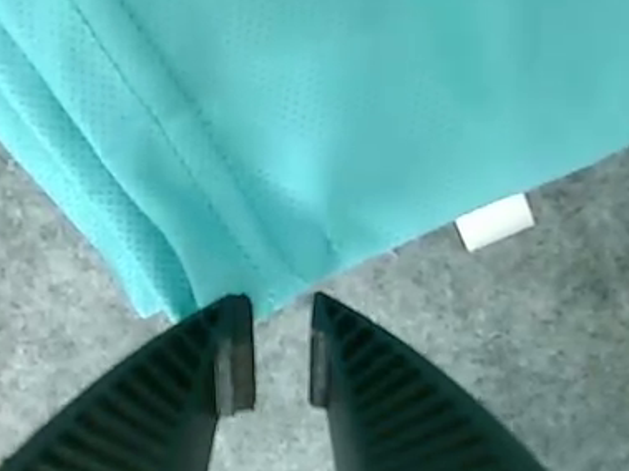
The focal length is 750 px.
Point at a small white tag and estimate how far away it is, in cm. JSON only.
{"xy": [495, 223], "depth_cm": 14.7}
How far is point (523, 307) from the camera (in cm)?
15.9
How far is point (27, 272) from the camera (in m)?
0.143
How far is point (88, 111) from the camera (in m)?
0.129
